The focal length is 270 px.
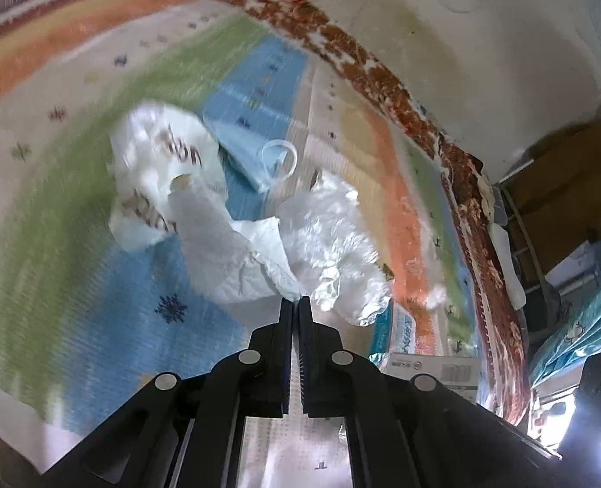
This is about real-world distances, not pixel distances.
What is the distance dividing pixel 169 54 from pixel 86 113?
0.589ft

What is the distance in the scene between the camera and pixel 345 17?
0.739 meters

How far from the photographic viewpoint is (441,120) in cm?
100.8

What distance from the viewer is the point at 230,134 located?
23.7 cm

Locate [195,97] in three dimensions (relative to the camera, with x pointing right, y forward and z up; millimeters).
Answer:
(-127, 270, 178)

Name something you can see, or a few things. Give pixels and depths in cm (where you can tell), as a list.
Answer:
- striped rug (53, 225)
- crumpled white printed bag (187, 199): 11.4 cm
- blue face mask (265, 160): 24.6 cm

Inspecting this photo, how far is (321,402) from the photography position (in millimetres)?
66

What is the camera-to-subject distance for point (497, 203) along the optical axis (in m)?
1.082

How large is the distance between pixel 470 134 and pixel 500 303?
2.628 ft

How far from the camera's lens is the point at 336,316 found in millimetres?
259

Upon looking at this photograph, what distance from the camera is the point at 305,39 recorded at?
2.128ft

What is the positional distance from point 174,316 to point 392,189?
0.430 metres

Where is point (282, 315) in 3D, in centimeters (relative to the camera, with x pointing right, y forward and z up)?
(-0.7, 10.9, -3.0)

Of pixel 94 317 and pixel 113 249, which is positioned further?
pixel 113 249

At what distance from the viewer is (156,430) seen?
0.045m

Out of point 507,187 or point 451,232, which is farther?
point 507,187

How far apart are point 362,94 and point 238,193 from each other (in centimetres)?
67.5

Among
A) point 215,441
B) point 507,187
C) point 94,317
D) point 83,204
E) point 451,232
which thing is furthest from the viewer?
point 507,187
